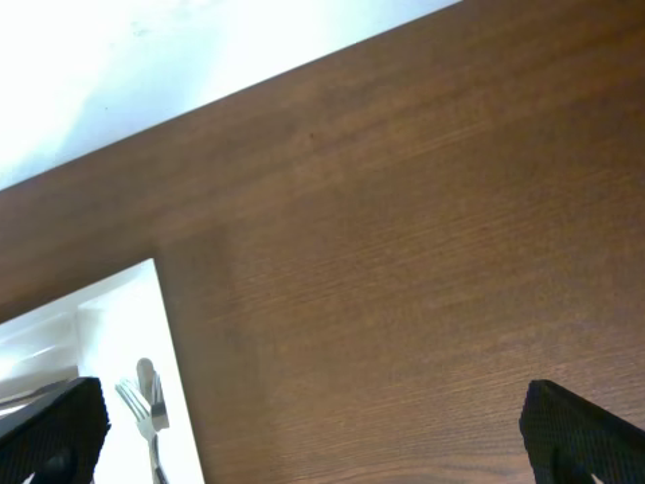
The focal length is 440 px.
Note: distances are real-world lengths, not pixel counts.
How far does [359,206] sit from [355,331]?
0.378 feet

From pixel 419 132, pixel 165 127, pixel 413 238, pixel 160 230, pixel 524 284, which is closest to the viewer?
pixel 524 284

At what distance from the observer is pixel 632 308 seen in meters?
0.336

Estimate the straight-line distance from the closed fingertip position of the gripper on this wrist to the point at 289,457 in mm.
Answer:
309

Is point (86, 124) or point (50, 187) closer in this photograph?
point (86, 124)

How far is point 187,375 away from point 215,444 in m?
0.067

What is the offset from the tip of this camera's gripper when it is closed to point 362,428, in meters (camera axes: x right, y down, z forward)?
(0.035, 0.118, 0.264)

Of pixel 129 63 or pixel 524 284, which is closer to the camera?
pixel 524 284

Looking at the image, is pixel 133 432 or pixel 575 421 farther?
pixel 133 432

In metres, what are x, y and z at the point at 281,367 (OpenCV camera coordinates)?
(-0.037, 0.112, 0.387)

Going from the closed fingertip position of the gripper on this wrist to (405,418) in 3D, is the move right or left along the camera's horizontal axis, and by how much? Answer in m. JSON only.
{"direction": "right", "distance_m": 0.070}

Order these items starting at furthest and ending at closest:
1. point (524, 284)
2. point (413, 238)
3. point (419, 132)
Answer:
point (419, 132) → point (413, 238) → point (524, 284)

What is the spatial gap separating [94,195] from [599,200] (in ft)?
1.662

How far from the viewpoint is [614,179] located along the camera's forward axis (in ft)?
1.195

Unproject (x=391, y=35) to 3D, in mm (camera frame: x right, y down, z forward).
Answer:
(72, -214, 453)

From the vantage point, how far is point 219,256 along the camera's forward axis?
0.432m

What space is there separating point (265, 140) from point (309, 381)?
24.5 centimetres

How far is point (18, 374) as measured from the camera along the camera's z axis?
0.429 metres

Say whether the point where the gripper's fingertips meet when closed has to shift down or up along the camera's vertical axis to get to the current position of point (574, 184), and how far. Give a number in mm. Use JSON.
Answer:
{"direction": "up", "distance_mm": 82}

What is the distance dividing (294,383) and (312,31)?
0.337 meters

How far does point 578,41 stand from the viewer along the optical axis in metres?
0.403

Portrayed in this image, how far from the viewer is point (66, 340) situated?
1.377 feet

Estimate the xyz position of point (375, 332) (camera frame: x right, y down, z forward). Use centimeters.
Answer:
(4.5, 7.8, 37.6)

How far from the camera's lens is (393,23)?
451 mm

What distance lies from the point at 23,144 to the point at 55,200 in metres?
0.070

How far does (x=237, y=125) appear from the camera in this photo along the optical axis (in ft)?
1.540

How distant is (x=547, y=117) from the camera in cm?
39.1
